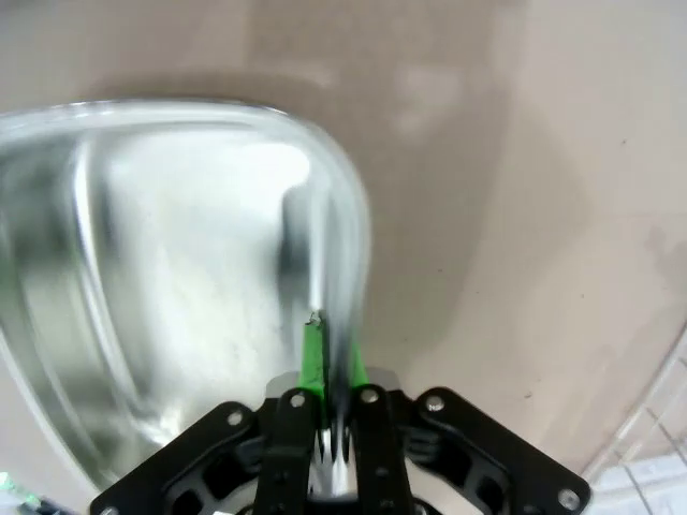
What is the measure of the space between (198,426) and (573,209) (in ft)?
0.472

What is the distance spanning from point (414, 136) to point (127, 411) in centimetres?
18.9

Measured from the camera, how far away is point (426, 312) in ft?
0.483

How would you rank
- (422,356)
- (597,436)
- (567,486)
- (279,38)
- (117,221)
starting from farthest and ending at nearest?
1. (597,436)
2. (422,356)
3. (117,221)
4. (279,38)
5. (567,486)

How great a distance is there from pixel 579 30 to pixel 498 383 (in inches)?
5.87

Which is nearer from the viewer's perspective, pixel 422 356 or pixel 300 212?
pixel 300 212

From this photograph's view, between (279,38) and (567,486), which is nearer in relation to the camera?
(567,486)

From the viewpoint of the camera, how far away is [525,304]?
0.474 feet

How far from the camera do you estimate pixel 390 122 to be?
4.71 inches

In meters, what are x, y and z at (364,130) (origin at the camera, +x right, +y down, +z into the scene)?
(0.005, -0.043, 0.121)

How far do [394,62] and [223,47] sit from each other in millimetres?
56

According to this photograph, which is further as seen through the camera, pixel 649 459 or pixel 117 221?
pixel 649 459

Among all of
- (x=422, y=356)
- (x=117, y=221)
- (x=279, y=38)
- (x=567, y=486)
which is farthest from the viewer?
(x=422, y=356)

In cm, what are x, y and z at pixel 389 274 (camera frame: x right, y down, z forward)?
(1.5, 0.4, 14.1)

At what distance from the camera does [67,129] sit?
0.370 feet

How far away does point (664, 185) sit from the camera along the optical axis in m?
0.121

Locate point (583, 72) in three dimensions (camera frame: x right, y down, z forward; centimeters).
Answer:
(8.3, -6.8, 10.8)

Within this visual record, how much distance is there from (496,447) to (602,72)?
0.424 ft

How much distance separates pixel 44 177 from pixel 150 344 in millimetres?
86

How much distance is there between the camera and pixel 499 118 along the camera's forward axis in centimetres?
11.7

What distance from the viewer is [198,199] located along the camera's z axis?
127mm

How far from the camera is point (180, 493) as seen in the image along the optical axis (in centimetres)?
7.5

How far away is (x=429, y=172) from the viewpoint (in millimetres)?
126
